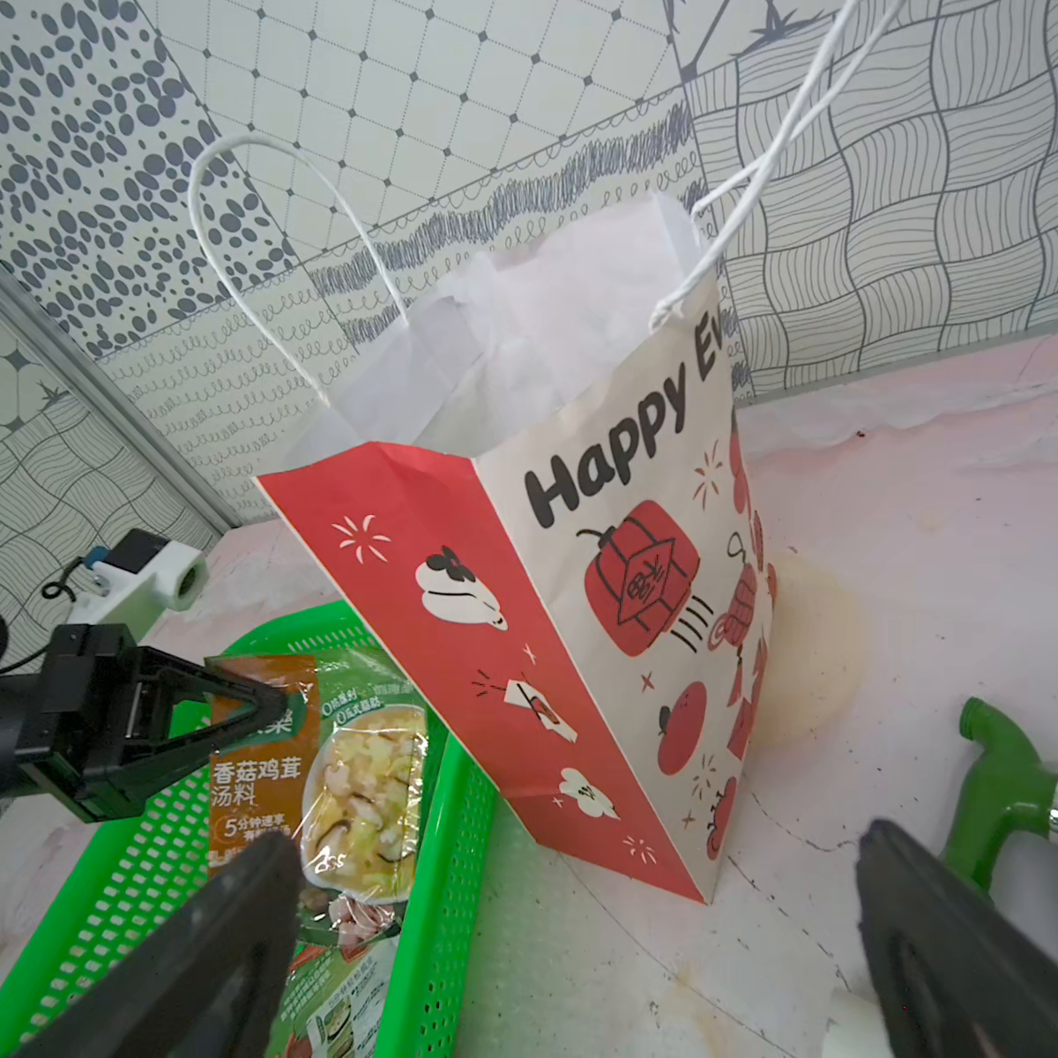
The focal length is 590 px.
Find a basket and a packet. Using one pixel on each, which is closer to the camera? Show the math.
Basket: at (139, 872), depth ≈ 37.8 cm
Packet: at (322, 777), depth ≈ 33.1 cm
Compare the depths: 33.1 < 37.8
Closer to the camera: packet
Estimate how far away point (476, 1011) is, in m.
0.31
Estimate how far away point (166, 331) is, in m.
0.72
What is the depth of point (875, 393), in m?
0.52
